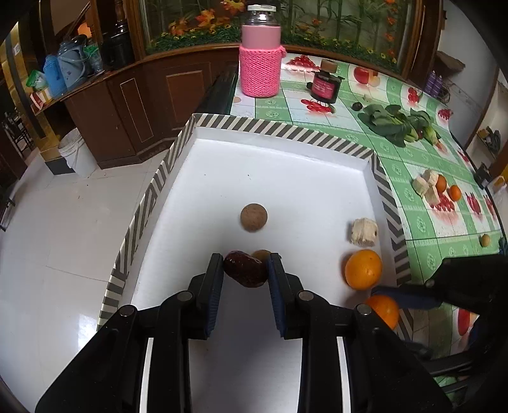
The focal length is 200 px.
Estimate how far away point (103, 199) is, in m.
1.115
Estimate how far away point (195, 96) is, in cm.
107.8
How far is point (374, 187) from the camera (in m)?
0.192
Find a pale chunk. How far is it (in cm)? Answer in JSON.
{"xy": [364, 231], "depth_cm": 14.8}
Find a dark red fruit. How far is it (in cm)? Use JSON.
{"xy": [245, 270], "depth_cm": 11.3}
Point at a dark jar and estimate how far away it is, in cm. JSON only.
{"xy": [325, 85], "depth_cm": 30.5}
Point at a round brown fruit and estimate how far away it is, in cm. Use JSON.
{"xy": [253, 218], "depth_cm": 15.3}
